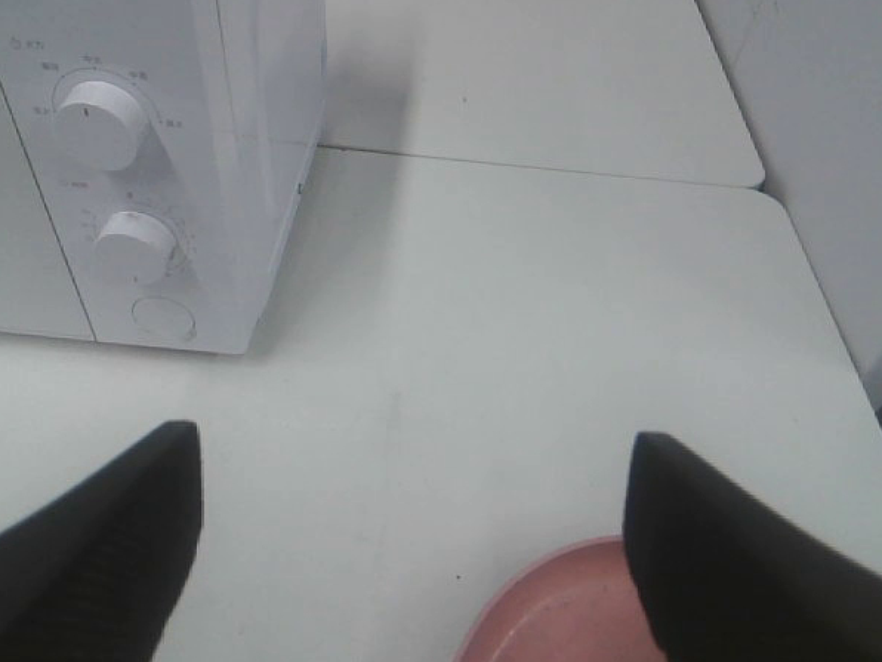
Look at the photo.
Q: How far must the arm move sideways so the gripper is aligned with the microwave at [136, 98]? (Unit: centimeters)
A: 11.9 centimeters to the left.
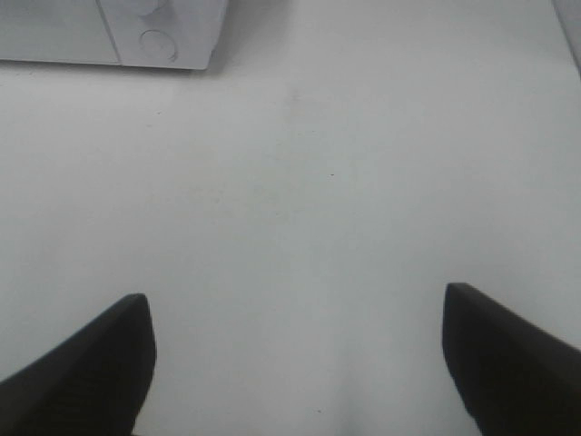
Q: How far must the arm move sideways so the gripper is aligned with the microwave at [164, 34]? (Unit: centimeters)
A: 11.5 centimeters to the left.
